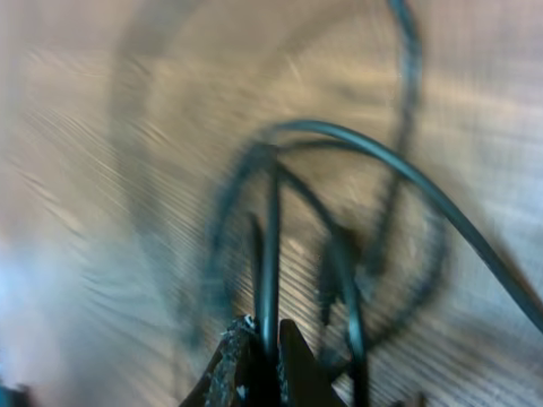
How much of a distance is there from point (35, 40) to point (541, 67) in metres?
0.715

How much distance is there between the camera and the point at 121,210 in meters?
0.296

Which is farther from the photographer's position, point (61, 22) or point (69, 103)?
point (61, 22)

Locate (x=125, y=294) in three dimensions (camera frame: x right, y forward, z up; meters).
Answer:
(-0.109, 0.274, -0.068)

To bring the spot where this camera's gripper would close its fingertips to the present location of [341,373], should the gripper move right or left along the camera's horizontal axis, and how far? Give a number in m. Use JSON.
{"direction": "right", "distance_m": 0.027}

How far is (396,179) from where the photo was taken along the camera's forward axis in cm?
13.9

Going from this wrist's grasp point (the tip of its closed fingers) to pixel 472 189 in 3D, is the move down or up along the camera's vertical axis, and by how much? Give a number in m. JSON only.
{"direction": "up", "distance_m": 0.039}

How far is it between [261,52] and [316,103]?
55 millimetres

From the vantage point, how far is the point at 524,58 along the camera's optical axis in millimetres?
115

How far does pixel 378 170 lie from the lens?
0.145 meters

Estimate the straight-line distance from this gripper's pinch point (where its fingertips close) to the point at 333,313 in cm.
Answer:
6.1

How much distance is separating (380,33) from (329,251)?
3.70 inches

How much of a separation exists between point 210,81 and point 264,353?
0.640ft

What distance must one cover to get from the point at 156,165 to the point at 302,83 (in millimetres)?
136

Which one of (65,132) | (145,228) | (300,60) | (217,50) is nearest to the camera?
(300,60)

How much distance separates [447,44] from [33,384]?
47.9 cm

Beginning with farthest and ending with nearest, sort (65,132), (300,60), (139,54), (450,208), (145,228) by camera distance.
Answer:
(65,132) → (139,54) → (145,228) → (300,60) → (450,208)

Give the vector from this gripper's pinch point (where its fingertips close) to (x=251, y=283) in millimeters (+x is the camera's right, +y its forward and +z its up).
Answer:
(-10, 89, -6)

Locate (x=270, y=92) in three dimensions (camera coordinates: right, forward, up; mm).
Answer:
(0, 193, 59)

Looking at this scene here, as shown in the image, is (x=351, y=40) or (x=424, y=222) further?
(x=351, y=40)

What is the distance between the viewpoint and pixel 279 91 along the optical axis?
7.43 inches

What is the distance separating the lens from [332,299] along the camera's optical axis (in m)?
0.151

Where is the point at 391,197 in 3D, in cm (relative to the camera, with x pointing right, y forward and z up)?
(4.6, 14.0, 0.2)

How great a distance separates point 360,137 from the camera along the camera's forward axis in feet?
0.495

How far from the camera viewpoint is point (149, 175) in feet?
0.890

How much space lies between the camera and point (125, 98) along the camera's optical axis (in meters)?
0.320

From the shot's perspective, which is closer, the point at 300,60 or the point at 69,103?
the point at 300,60
